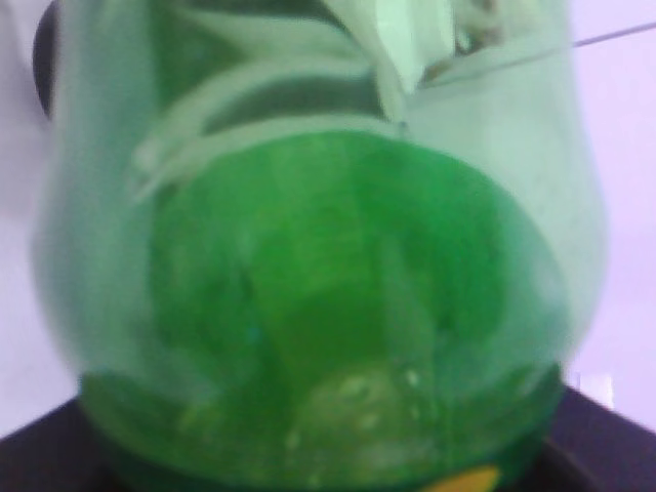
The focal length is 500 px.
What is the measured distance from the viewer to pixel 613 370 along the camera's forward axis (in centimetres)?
30.9

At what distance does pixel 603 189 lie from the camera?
12.63 inches

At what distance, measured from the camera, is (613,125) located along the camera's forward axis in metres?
0.322

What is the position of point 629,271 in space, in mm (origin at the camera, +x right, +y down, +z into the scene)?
(185, 27, 313)

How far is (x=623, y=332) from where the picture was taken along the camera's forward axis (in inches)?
12.19

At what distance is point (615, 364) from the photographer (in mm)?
309

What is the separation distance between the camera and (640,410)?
0.979 feet

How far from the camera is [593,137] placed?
0.325m

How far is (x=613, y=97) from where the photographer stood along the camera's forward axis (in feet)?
1.056

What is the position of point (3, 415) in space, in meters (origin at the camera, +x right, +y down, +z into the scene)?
(-0.102, 0.059, 0.157)
